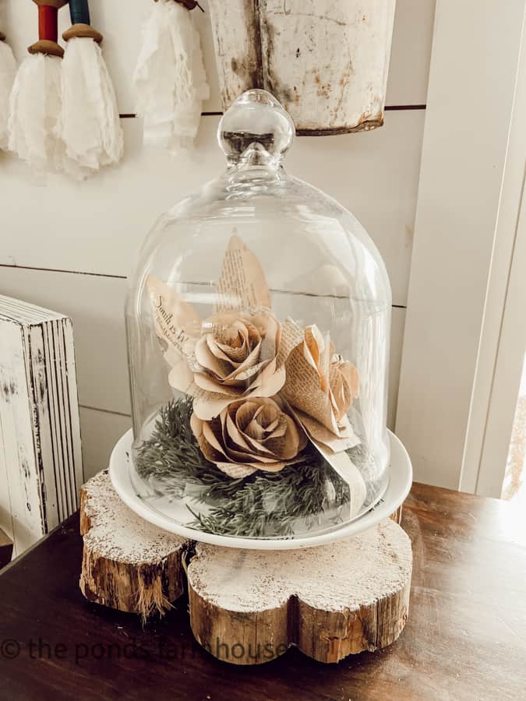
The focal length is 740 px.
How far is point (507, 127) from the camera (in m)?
0.57
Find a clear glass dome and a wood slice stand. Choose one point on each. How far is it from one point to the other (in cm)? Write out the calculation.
Clear glass dome: at (260, 348), depth: about 48.4 cm
Wood slice stand: at (248, 584), depth: about 46.9 cm
Difference across the image: about 15.0 cm
Depth difference = 48.4 - 46.9 = 1.5 cm
Straight-line distance = sqrt(difference across the image^2 + depth difference^2) = sqrt(15.0^2 + 1.5^2) = 15.1 cm
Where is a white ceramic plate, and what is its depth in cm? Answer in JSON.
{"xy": [264, 544], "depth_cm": 46.7}
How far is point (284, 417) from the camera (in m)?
0.48
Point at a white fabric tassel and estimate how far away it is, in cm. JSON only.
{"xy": [90, 108], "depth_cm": 68.0}
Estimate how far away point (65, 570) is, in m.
0.52
